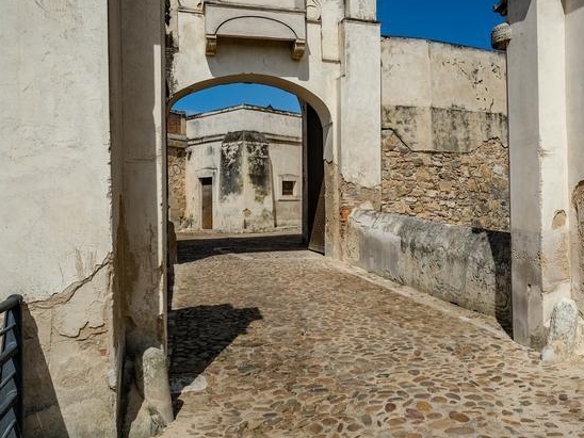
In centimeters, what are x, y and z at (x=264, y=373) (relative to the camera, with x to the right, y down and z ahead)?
(-18, 124, 459)

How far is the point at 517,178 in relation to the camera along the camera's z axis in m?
4.83

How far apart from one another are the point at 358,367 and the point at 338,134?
6.87 meters

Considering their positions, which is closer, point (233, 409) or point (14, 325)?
point (14, 325)

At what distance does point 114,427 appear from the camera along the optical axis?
3402mm

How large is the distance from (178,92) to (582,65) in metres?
7.29

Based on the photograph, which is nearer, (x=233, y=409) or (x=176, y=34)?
(x=233, y=409)

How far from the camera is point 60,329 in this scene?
3.31m

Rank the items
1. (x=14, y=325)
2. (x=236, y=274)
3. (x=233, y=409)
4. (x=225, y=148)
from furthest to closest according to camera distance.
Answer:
(x=225, y=148)
(x=236, y=274)
(x=233, y=409)
(x=14, y=325)

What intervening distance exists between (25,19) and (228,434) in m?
2.68

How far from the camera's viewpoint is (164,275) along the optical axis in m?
4.14

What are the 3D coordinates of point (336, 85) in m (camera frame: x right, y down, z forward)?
(0.93, -2.67, 10.84)

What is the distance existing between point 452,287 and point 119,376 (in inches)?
172

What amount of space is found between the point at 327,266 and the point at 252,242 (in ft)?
17.5

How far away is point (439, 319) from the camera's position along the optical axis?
5907 mm

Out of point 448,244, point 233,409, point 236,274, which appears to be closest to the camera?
point 233,409

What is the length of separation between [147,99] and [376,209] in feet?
24.3

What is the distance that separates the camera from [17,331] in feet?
10.3

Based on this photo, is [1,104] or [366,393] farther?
[366,393]

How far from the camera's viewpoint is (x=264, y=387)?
14.1ft

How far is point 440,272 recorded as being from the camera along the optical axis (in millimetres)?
6982

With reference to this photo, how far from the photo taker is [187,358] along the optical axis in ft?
16.7

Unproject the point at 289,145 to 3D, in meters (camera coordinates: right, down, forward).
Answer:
(0.02, -2.91, 21.80)
